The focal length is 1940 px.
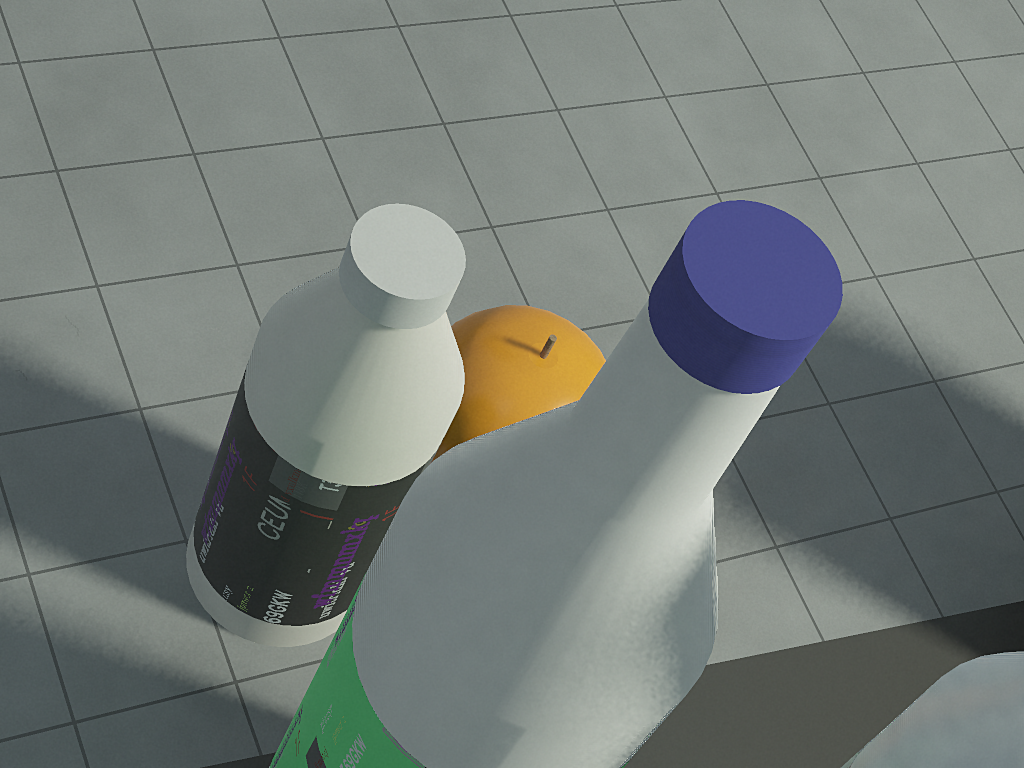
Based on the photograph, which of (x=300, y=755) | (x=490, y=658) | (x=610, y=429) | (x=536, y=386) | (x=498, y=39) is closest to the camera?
(x=610, y=429)

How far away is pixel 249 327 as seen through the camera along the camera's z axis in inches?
26.35

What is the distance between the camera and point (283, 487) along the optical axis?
0.534 metres

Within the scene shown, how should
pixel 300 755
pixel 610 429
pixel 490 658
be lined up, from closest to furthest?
1. pixel 610 429
2. pixel 490 658
3. pixel 300 755

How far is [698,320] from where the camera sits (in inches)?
13.08

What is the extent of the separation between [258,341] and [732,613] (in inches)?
8.67

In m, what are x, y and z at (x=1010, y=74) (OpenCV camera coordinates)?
(0.222, -0.138, 0.866)

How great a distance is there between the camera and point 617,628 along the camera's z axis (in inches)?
15.44

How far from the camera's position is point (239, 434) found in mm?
541

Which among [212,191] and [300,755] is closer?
[300,755]

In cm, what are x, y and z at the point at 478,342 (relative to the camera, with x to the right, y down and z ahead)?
(-1.1, -1.3, 62.1)

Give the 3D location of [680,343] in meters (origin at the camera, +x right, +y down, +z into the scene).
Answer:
(0.029, -0.007, 0.338)

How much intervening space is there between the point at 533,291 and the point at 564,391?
10.7 centimetres

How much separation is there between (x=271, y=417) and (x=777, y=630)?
226mm

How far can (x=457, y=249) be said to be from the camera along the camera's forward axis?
494mm

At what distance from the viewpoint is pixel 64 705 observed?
0.575 meters

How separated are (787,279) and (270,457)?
0.226m

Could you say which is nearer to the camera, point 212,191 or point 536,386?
point 536,386

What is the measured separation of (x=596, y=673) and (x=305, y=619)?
0.690 feet

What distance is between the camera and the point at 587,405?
1.221ft

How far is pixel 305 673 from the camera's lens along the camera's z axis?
1.981ft

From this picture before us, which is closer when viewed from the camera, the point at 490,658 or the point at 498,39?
the point at 490,658

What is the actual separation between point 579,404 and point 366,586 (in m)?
0.087
